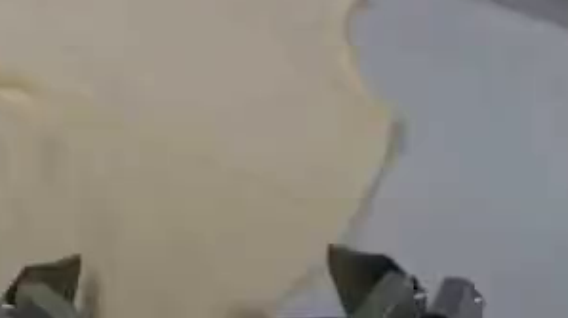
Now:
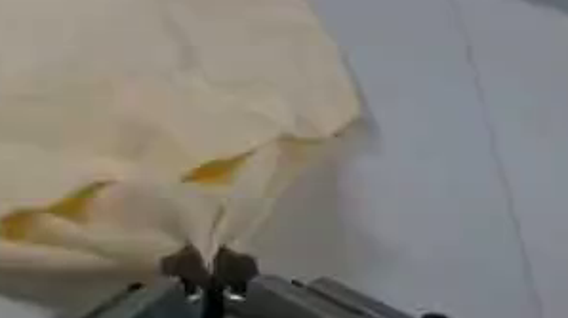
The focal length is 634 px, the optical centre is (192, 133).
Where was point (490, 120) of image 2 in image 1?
[520, 124]
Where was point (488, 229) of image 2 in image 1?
[554, 229]
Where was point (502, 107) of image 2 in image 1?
[526, 111]
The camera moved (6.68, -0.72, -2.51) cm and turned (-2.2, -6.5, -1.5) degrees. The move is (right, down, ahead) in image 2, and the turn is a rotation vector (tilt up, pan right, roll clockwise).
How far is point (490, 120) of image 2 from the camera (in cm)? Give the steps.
Same point in image 1: (520, 124)
Lens distortion: small
With the camera's turn undone = (520, 124) rotated by (2.2, 6.5, 1.5) degrees = (618, 108)
Parallax in x = 618 − 490 = 128 px
Pixels from centre = 618 − 192 = 426 px
Depth = (focal length × move right − pixels from centre × move ahead) ÷ parallax = (634 × 6.68 − 426 × (-2.51)) ÷ 128 = (4235.12 − (-1069.26)) ÷ 128 = 5304.38 ÷ 128 = 41.4 cm
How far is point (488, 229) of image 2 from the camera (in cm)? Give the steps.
Same point in image 1: (554, 229)
Lens distortion: small
With the camera's turn undone = (554, 229) rotated by (2.2, 6.5, 1.5) degrees = (651, 222)
Parallax in x = 651 − 488 = 163 px
Pixels from centre = 651 − 192 = 459 px
Depth = (focal length × move right − pixels from centre × move ahead) ÷ parallax = (634 × 6.68 − 459 × (-2.51)) ÷ 163 = (4235.12 − (-1152.09)) ÷ 163 = 5387.21 ÷ 163 = 33.1 cm
